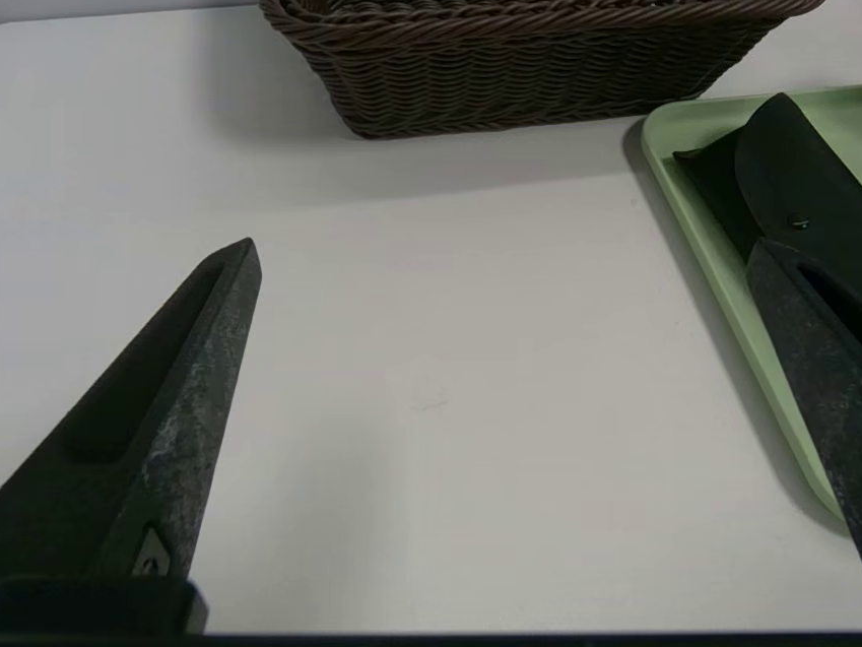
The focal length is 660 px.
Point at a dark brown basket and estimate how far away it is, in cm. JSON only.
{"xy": [466, 20], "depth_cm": 30.1}
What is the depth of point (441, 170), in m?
0.383
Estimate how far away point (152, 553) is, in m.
0.073
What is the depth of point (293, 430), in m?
0.288
